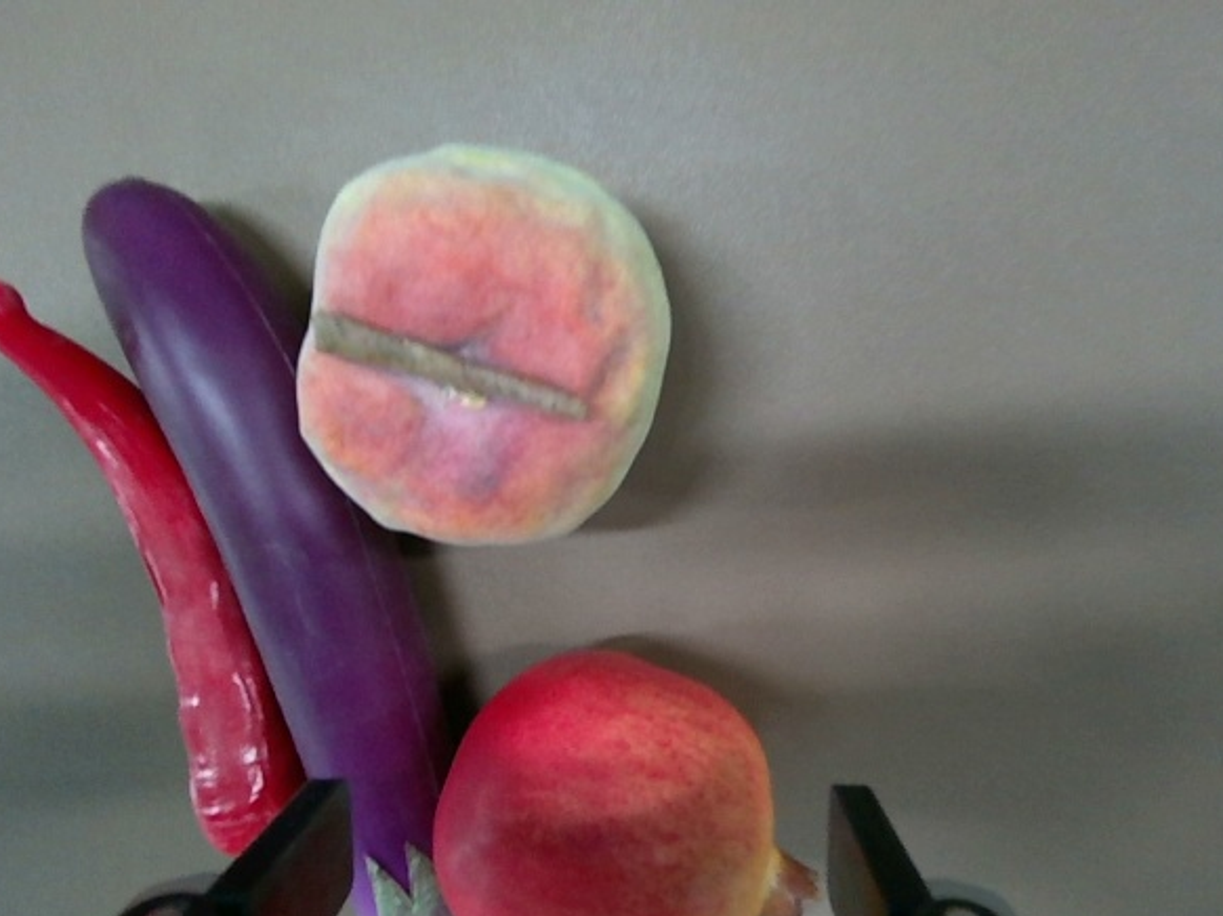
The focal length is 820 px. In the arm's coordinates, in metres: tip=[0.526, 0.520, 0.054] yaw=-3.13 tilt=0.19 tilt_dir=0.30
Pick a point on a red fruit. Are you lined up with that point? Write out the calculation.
Red fruit: pixel (604, 828)
Going straight down, the gripper lands at: (596, 803)
Gap right in the image ≈ 0.003 m
Gap up in the image ≈ -0.001 m
Image right, in the arm's axes = (cos(yaw), sin(yaw)) = (cos(-3.13), sin(-3.13)) = (-1.000, -0.012)
Image up, in the arm's axes = (-sin(yaw), cos(yaw)) = (0.012, -1.000)
Move = gap right × image right + gap up × image up = 0.003 × (-1.000, -0.012) + (-0.001) × (0.012, -1.000) = (-0.003, 0.001) m
Target = tip + move = (0.526, 0.520) + (-0.003, 0.001) = (0.523, 0.521) m
Distance to move = √((-0.003)² + 0.001²) = 0.003 m
Lined up (within 0.02 m)? 0.003 < 0.02, so yes
